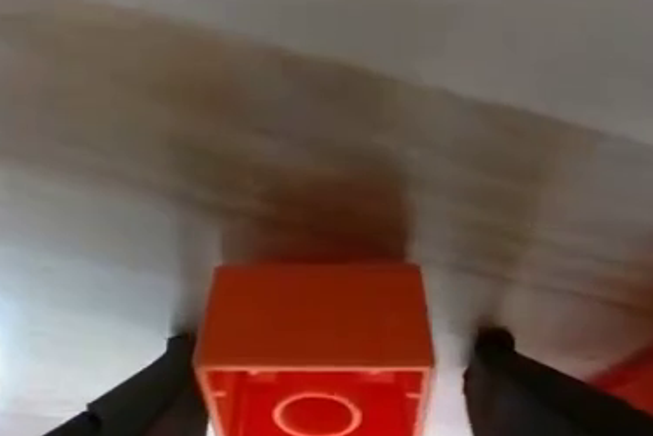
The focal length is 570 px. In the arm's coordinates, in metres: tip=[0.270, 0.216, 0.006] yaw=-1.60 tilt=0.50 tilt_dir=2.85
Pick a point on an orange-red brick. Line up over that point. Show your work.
Orange-red brick: pixel (315, 407)
Spot straight below the gripper: (335, 366)
Error right in the picture: about -0.002 m
Error up in the picture: about 0.014 m (measured parallel to the ground, though from here the point appears below the landing spot)
Picture right, in the arm's axes = (cos(yaw), sin(yaw)) = (cos(-1.60), sin(-1.60)) = (-0.029, -1.000)
Picture up, in the arm's axes = (-sin(yaw), cos(yaw)) = (1.000, -0.029)
Move = error right * picture right + error up * picture up = -0.002 * (-0.029, -1.000) + 0.014 * (1.000, -0.029) = (0.014, 0.002) m
New position = tip + move = (0.270, 0.216) + (0.014, 0.002) = (0.284, 0.218) m
Distance to move = sqrt(0.014^2 + 0.002^2) = 0.014 m
Lined up to begin with (within 0.02 m)? 0.014 < 0.02, so yes
